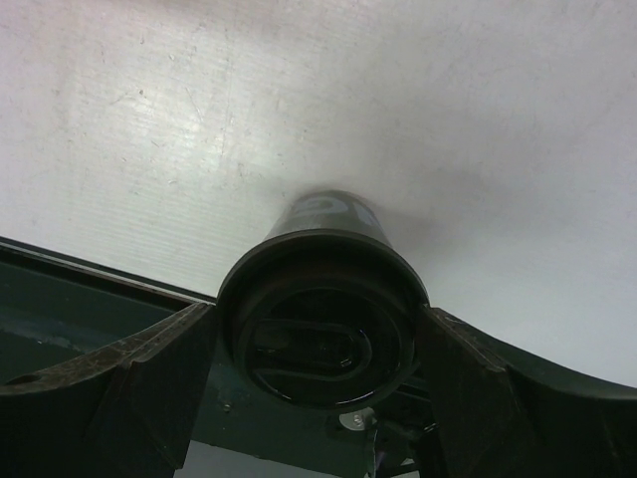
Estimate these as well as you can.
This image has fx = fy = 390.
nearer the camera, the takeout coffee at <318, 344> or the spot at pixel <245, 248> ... takeout coffee at <318, 344>
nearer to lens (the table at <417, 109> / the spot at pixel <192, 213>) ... table at <417, 109>
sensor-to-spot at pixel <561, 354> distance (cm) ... 28
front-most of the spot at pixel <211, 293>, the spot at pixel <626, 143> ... spot at pixel <626, 143>
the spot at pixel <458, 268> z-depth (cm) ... 25
